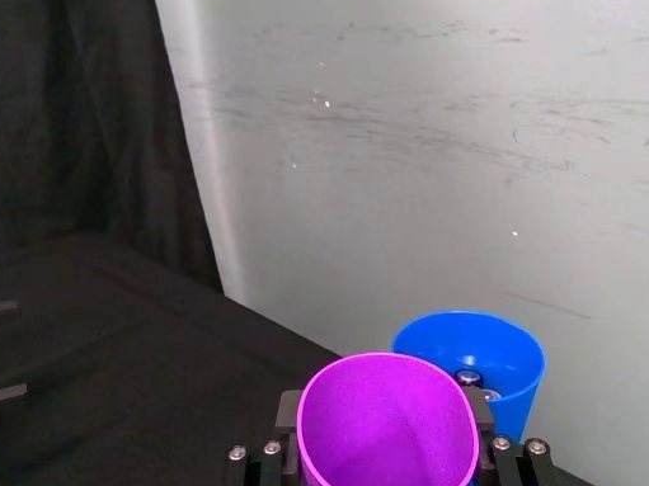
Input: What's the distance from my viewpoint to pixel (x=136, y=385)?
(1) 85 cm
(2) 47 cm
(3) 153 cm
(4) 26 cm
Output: 2
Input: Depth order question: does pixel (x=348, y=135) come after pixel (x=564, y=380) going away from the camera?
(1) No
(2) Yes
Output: 2
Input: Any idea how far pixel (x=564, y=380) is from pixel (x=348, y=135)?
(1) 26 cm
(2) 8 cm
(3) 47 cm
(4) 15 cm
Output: 3
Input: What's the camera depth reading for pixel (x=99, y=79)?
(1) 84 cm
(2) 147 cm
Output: 1
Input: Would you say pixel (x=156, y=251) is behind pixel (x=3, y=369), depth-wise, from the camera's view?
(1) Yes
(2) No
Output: 1
